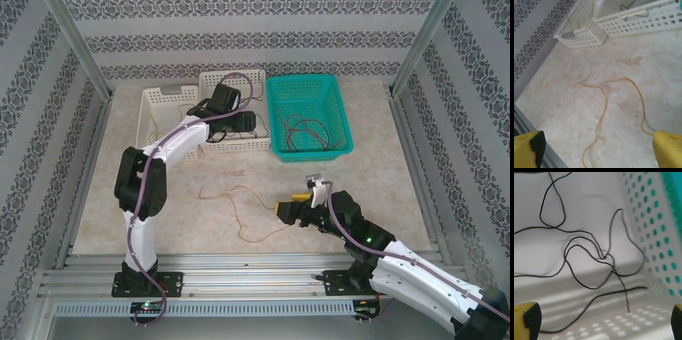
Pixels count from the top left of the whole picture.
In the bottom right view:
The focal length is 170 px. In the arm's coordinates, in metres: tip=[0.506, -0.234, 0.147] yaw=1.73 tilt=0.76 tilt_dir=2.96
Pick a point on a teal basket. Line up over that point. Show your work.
Teal basket: at (671, 190)
Going straight down, the gripper lands at: (575, 302)
Error right in the image ~ 0.078 m
Error up in the image ~ 0.111 m
Image right, in the arm's axes = (cos(yaw), sin(yaw)) = (cos(1.73), sin(1.73)) = (-0.159, 0.987)
Image up, in the arm's axes = (-sin(yaw), cos(yaw)) = (-0.987, -0.159)
Move = error right * image right + error up * image up = 0.078 * (-0.159, 0.987) + 0.111 * (-0.987, -0.159) = (-0.122, 0.059) m
Goal = tip + move = (0.506, -0.234) + (-0.122, 0.059) = (0.384, -0.175) m
Length of the move = sqrt((-0.122)**2 + 0.059**2) = 0.136 m
Lined up already (within 0.02 m)? 0.136 >= 0.02, so no
